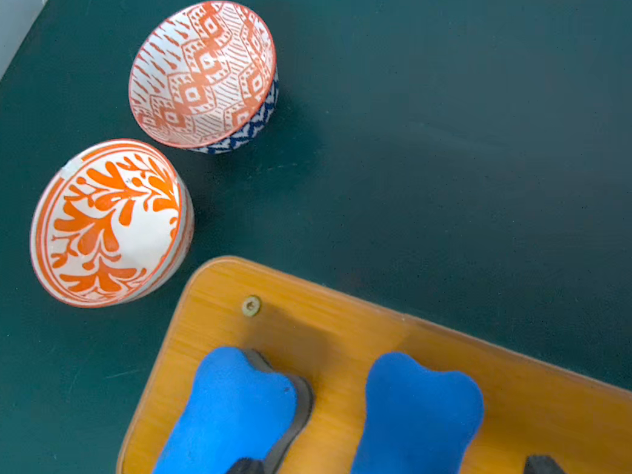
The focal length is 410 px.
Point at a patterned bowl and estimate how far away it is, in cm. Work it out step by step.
Position in the image: (202, 82)
Endpoints: (129, 76), (277, 76)
Apparent size = 277 - 129 = 148 px
Real size: about 11.4 cm
Distance from the camera = focal length * real size / apparent size = 410 * 11.4 / 148 = 31.6 cm
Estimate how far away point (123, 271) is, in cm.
31.2
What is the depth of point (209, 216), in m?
0.342
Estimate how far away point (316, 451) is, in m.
0.146
